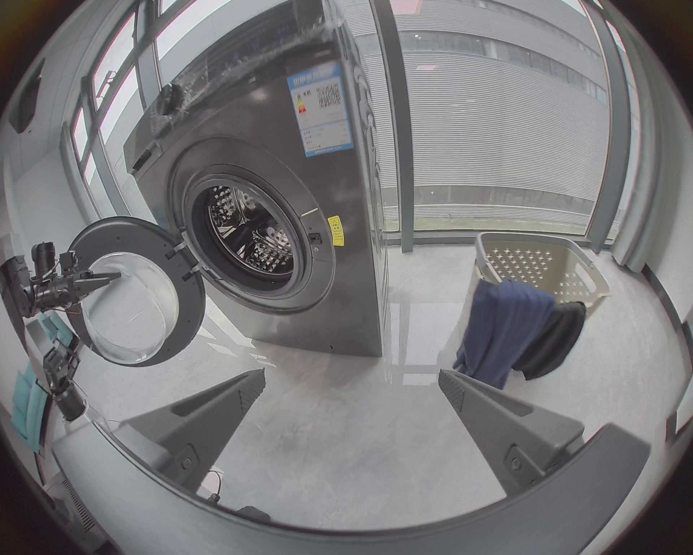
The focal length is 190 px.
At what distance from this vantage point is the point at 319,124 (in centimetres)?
19.7

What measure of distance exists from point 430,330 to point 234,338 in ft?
2.792

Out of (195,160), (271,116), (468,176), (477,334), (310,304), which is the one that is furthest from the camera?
(468,176)

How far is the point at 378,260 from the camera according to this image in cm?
36.2

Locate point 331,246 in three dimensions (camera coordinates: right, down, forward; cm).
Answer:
(-2.8, -5.3, 33.0)

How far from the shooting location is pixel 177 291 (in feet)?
1.353

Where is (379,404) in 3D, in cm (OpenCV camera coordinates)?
(9.9, 38.7, 49.3)

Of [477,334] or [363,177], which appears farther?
[477,334]

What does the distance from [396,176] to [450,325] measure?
73.1 centimetres

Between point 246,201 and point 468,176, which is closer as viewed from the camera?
point 246,201

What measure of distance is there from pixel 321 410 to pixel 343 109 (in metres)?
0.705

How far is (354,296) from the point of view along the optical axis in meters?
0.403

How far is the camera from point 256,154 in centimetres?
23.8

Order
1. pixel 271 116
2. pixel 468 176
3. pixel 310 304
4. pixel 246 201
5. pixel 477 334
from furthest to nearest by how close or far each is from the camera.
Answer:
pixel 468 176 → pixel 246 201 → pixel 310 304 → pixel 477 334 → pixel 271 116

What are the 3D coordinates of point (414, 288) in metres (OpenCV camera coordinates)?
(0.305, 0.057, 0.823)

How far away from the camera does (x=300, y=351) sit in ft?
2.237

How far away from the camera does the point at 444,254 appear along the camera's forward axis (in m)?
0.964

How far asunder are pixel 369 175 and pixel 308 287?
27.1 cm

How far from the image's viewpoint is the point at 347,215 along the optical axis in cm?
28.0

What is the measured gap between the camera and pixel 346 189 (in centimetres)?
25.3

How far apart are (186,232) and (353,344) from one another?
1.885 feet

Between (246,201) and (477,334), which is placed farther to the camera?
(246,201)

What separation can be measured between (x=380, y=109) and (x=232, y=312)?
41.70 inches
